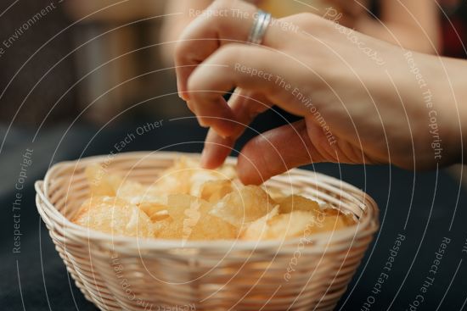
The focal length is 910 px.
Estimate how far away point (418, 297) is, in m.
0.544
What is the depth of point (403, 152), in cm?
51.9
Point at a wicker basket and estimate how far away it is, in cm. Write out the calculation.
Location: (208, 269)
Edges: (55, 243), (348, 281)
Span in the image = √((348 − 55)² + (281 − 243)²) = 295 px
Actual span ≈ 15.5 cm
Distance = focal length × actual span / span in the image = 910 × 15.5 / 295 = 47.8 cm
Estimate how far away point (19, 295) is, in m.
0.545
